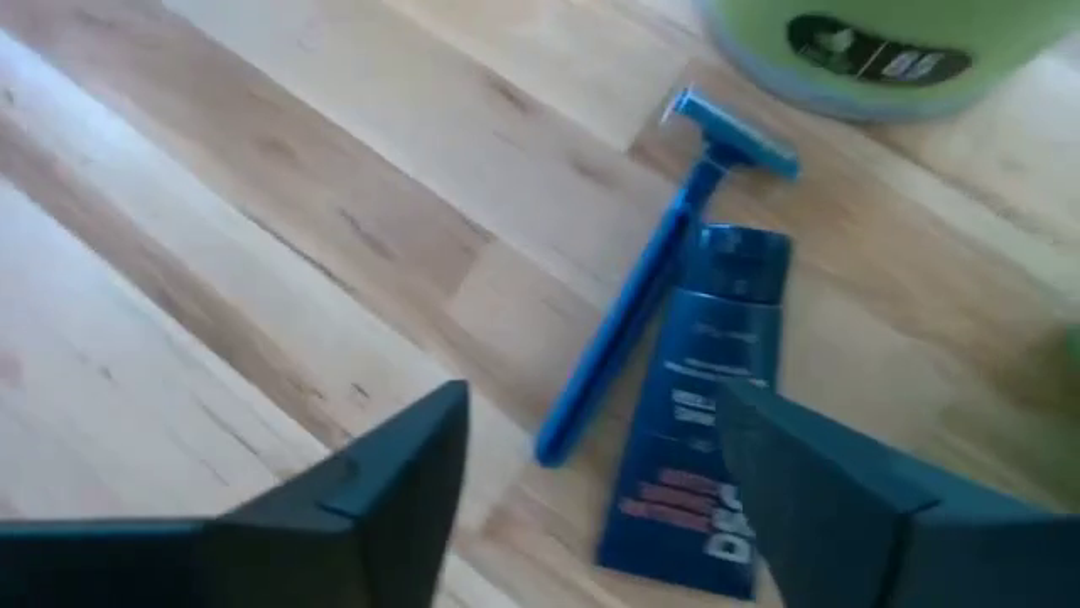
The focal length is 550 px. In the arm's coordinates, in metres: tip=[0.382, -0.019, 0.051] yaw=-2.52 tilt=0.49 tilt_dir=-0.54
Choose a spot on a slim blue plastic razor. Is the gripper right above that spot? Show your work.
Slim blue plastic razor: pixel (650, 296)
Where the gripper would land: (625, 381)
Error right in the picture ~ 0.008 m
Error up in the picture ~ 0.025 m
Picture right, in the arm's axes = (cos(yaw), sin(yaw)) = (cos(-2.52), sin(-2.52)) = (-0.813, -0.582)
Picture up, in the arm's axes = (-sin(yaw), cos(yaw)) = (0.582, -0.813)
Move = error right * picture right + error up * picture up = 0.008 * (-0.813, -0.582) + 0.025 * (0.582, -0.813) = (0.008, -0.025) m
Goal = tip + move = (0.382, -0.019) + (0.008, -0.025) = (0.390, -0.044) m
Distance to move = sqrt(0.008**2 + (-0.025)**2) = 0.026 m
Lined up (within 0.02 m)? 0.026 >= 0.02, so no
